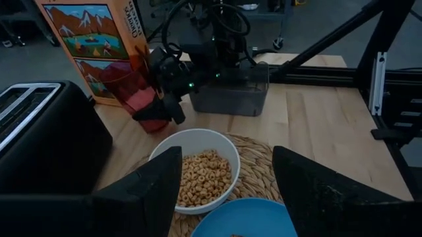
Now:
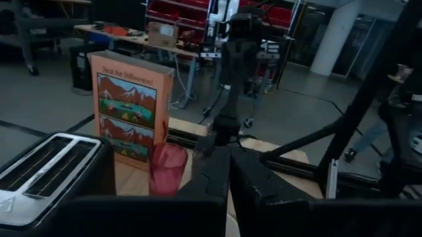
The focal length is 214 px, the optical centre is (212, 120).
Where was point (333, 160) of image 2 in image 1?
[380, 53]
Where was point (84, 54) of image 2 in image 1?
hidden
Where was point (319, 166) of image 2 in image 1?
[359, 67]
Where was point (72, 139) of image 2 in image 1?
[28, 88]
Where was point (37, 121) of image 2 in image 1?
hidden
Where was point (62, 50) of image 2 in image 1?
hidden
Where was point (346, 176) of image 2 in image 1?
[400, 74]
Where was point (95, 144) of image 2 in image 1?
[54, 88]
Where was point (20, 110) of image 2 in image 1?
hidden
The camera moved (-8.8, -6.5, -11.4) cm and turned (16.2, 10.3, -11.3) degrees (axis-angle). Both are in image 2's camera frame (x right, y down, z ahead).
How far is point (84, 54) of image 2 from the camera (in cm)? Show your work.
Match in image 1: hidden, so can't triangulate
Estimated depth ≈ 272.9 cm
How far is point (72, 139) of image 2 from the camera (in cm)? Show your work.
Match in image 1: (28, 88)
Lens distortion: small
With the camera's turn undone = (28, 88) rotated by (-16.2, -10.3, 11.3) degrees = (-38, 103)
Parallax in x = -38 − 72 = -110 px
Pixels from centre = -38 − 212 = -250 px
Depth = (focal length × move right − pixels from centre × move ahead) / parallax = (214 × (-8.8) − (-250) × (-11.4)) / (-110) = (-1883.2 − 2850) / (-110) = -4733.2 / (-110) = 43.0 cm
